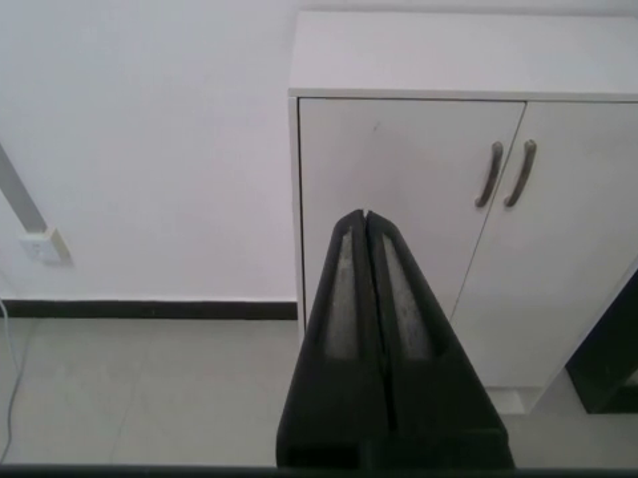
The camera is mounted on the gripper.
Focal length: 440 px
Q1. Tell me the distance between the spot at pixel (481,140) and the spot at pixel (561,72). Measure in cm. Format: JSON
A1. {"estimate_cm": 11.9}

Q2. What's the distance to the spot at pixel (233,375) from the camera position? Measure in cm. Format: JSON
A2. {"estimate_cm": 104.5}

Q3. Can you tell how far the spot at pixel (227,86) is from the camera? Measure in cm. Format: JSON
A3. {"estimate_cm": 72.7}

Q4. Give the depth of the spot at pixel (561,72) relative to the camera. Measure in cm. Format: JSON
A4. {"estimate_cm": 48.3}

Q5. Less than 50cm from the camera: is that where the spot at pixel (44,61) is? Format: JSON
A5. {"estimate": false}

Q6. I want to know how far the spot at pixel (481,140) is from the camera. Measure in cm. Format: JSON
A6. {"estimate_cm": 48.3}

